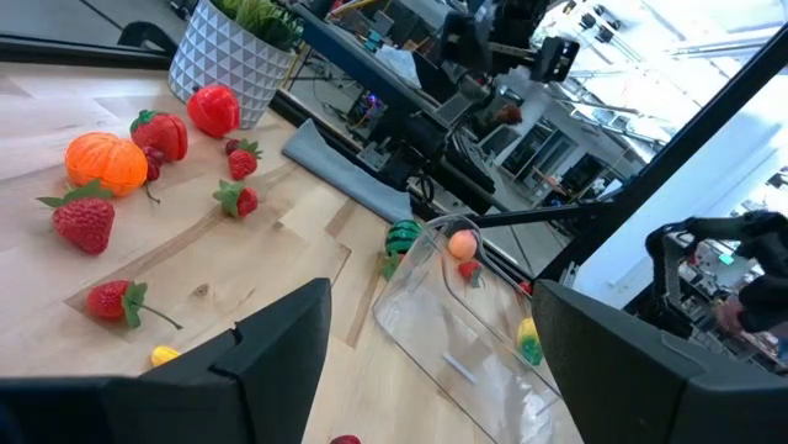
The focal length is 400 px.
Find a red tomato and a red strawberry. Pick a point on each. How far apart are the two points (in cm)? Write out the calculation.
Red tomato: at (212, 106), depth ~ 40.3 cm
Red strawberry: at (237, 196), depth ~ 33.0 cm
Gap across the image ~ 11.2 cm
Depth gap = 40.3 - 33.0 = 7.3 cm
Straight-line distance = sqrt(gap across the image**2 + depth gap**2) = sqrt(11.2**2 + 7.3**2) = 13.4 cm
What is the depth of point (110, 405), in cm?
3.5
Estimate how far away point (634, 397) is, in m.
0.07
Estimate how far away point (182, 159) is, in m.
0.34
